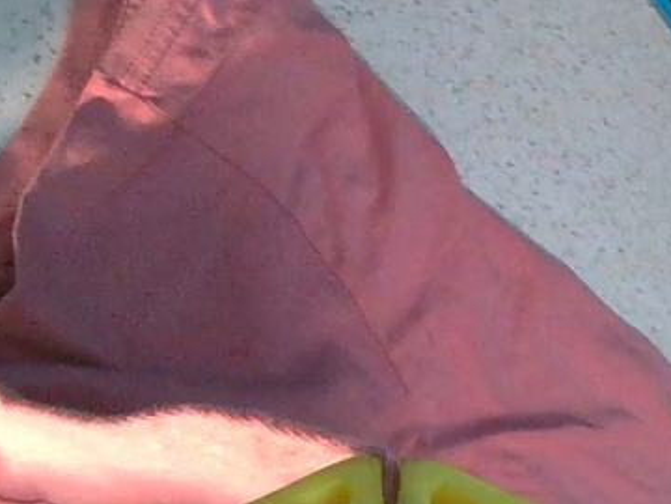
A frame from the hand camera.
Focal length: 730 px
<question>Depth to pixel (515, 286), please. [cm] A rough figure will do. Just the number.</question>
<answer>39</answer>
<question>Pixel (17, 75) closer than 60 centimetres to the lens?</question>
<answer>yes</answer>
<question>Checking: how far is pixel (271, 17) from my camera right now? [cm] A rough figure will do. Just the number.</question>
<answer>31</answer>
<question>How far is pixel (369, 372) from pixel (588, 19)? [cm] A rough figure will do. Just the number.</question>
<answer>27</answer>
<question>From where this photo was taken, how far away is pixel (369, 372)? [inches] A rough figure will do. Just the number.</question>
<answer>13</answer>
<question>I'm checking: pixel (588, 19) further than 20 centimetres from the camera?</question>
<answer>yes</answer>
